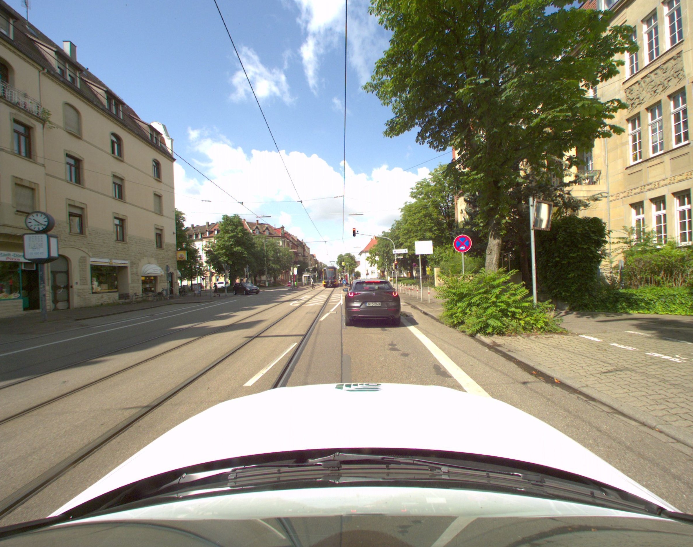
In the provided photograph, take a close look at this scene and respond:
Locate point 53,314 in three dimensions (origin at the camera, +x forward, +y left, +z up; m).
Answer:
(16.78, 16.93, -2.37)

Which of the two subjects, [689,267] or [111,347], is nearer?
[111,347]

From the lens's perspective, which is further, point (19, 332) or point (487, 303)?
point (19, 332)

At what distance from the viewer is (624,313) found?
8296mm

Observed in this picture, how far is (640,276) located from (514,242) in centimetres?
472

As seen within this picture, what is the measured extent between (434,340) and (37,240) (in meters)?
17.9

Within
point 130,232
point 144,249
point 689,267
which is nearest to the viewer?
point 689,267

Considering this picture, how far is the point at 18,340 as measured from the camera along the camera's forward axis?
33.8ft

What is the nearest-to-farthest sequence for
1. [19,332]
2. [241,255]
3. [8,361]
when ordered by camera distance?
[8,361], [19,332], [241,255]

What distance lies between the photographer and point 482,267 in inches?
309

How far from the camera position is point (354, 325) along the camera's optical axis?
29.3 feet

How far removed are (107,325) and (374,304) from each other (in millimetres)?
13030

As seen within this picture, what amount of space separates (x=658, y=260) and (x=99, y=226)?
33005 millimetres

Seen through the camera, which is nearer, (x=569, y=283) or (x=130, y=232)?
(x=569, y=283)

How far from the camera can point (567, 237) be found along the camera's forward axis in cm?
894

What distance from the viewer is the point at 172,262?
102ft

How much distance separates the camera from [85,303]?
2029 cm

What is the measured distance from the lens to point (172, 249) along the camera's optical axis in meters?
31.1

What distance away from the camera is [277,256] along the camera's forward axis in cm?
7206

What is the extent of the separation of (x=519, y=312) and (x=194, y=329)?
9.99 m

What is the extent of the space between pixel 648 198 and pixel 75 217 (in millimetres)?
33593

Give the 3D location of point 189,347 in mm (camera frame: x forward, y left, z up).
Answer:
(6902, 3795, -1767)

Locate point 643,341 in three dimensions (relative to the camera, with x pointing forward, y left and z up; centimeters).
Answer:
(529, -579, -131)
